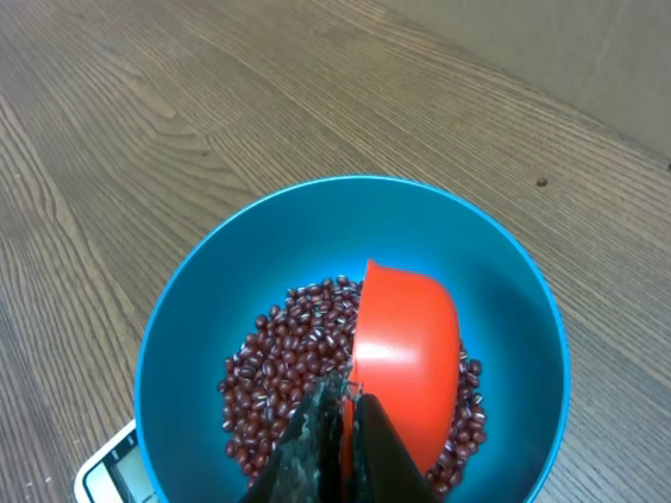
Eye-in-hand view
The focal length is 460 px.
sensor-to-point at (74, 446) distance (cm): 27.3
the point at (297, 147) depth (cm): 38.9
the point at (463, 218) z distance from camera (cm): 20.5
nearest to cam (the point at (436, 481)|the point at (153, 200)): point at (436, 481)
the point at (185, 42) range from camera (cm): 50.5
measured depth of the point at (617, 479) (cm): 22.5
